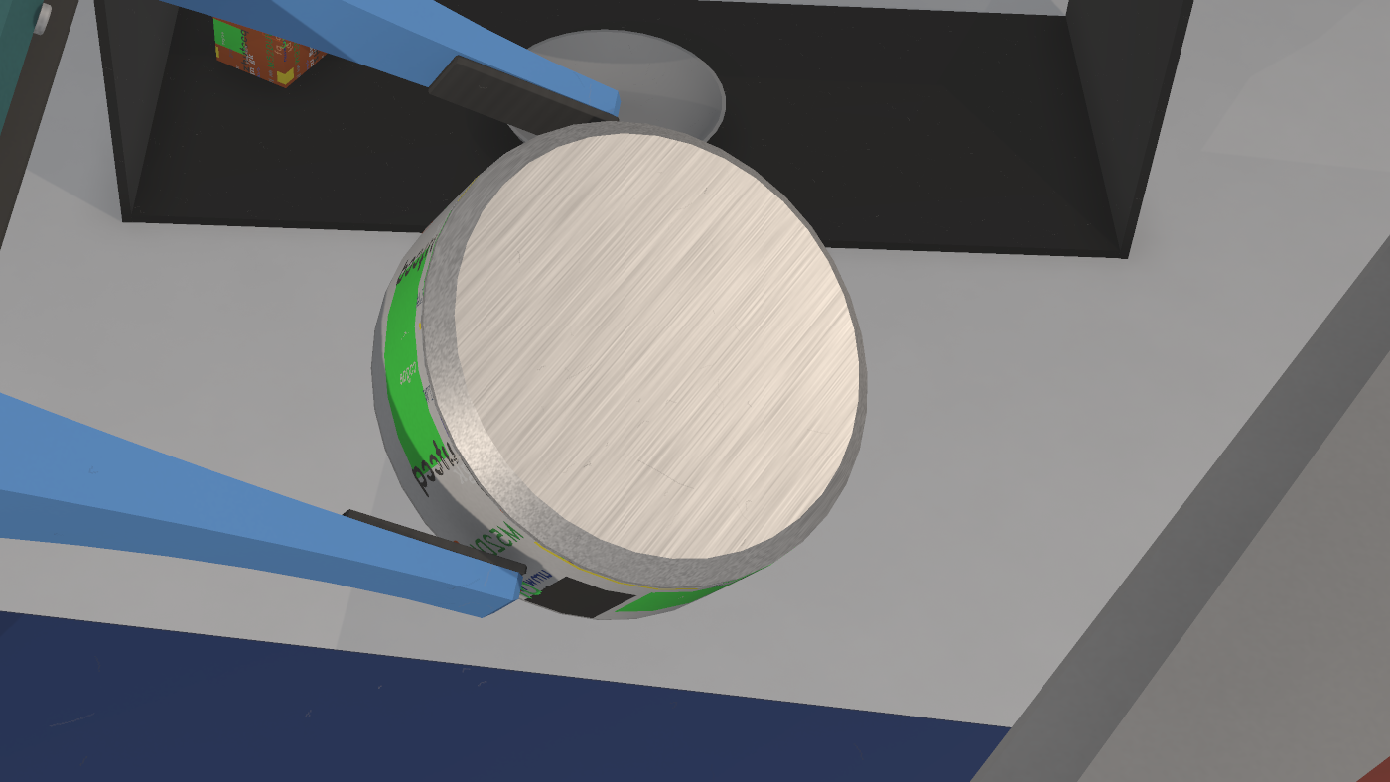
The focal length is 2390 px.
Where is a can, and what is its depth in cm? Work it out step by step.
Pixel: (621, 370)
Edge pixels: (449, 204), (793, 548)
Span in the image = √((793 - 449)² + (548 - 204)²) = 486 px
Actual span ≈ 8.4 cm
Depth = focal length × actual span / span in the image = 2390 × 8.4 / 486 = 41.3 cm
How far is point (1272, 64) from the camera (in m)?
1.962
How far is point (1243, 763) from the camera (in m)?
0.194
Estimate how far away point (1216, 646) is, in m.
0.203
